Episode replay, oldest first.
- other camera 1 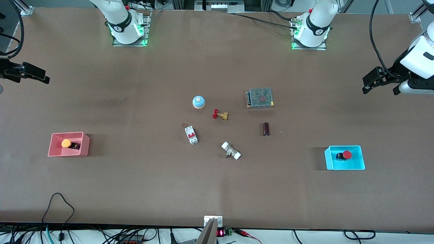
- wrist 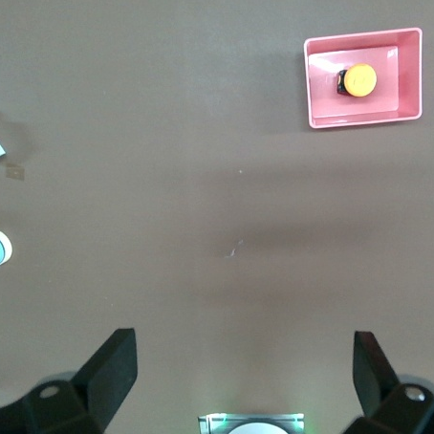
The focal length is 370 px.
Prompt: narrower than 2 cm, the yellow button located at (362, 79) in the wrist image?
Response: No

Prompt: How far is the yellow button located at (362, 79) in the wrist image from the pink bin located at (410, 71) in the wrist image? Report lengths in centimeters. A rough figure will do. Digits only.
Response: 9

